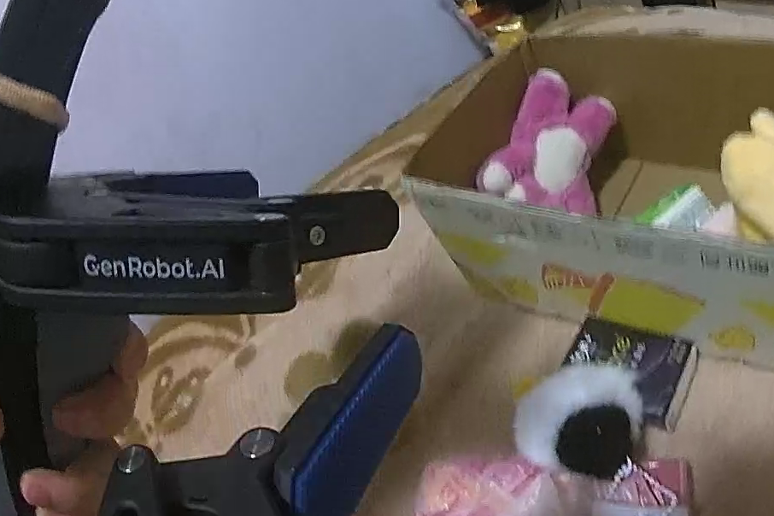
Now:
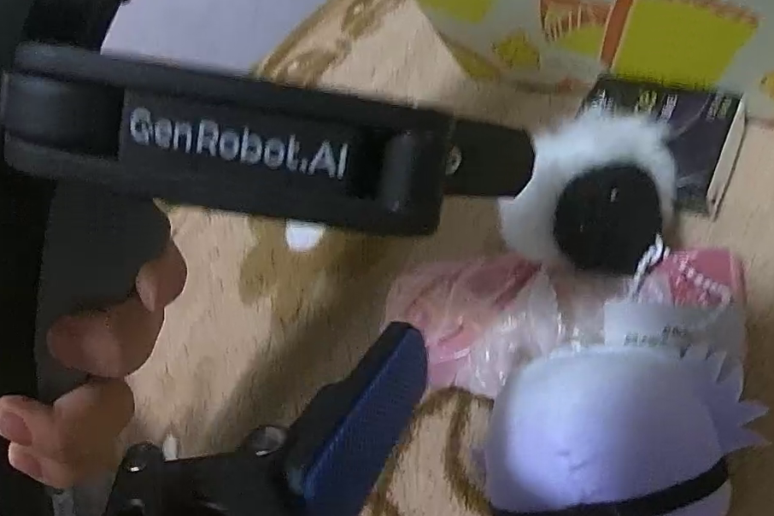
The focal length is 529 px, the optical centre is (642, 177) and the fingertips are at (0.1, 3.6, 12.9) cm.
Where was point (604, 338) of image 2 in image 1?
out of view
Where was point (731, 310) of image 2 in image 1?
[679, 506]
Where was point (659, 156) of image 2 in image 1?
[632, 396]
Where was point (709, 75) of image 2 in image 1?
[670, 328]
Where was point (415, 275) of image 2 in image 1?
[446, 463]
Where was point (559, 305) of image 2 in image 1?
[559, 498]
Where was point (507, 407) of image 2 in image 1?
out of view
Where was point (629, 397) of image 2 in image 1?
out of view
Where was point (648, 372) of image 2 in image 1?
out of view
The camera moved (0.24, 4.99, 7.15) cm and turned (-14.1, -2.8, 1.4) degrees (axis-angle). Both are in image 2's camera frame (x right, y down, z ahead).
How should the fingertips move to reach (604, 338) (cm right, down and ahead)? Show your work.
Same point in image 1: out of view, so can't triangulate
Depth: about 14.5 cm
Right of the camera: about -1.1 cm
Down from the camera: about 4.6 cm
Offset = (right, down, depth) - fingertips = (-1.1, 4.6, 14.5) - (0.1, 3.6, 12.9) = (-1.2, 1.0, 1.6) cm
Is that point where the fingertips would close? maybe
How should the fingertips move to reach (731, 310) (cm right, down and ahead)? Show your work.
Same point in image 1: (679, 506)
Lens distortion: too large to triangulate
Depth: about 13.8 cm
Right of the camera: about 2.4 cm
Down from the camera: about 3.6 cm
Offset = (right, down, depth) - fingertips = (2.4, 3.6, 13.8) - (0.1, 3.6, 12.9) = (2.3, 0.0, 0.9) cm
Is that point where the fingertips would close? maybe
